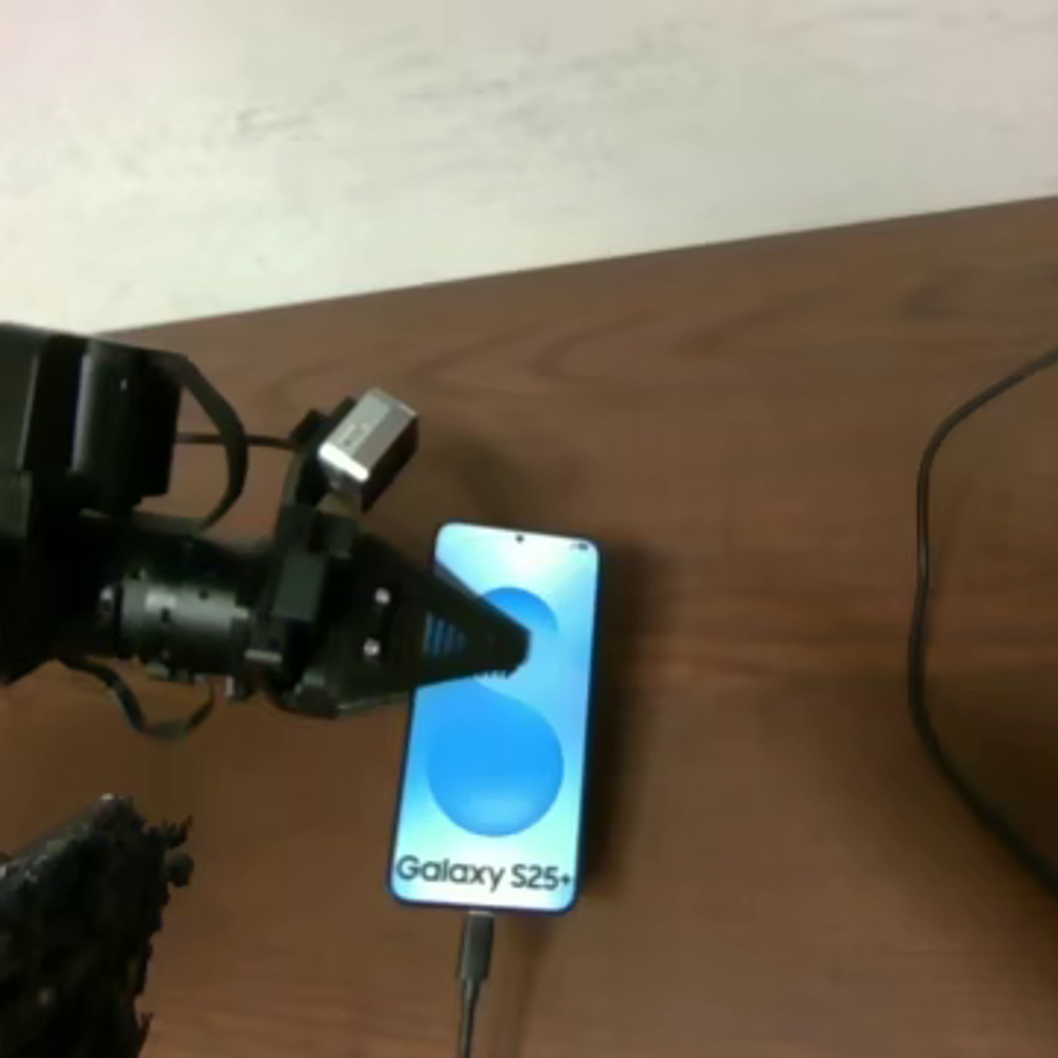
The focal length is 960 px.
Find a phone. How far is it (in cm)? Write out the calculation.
Position in the image: (489, 806)
Edge pixels: (483, 905), (508, 529)
Size in pixels = sqrt((508 - 483)^2 + (905 - 529)^2) = 377 px
True size: about 14.9 cm
Depth = focal length * true size / size in pixels = 960 * 14.9 / 377 = 37.9 cm
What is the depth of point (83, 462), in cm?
34.3
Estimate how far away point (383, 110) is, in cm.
60.8
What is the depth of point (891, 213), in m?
0.638
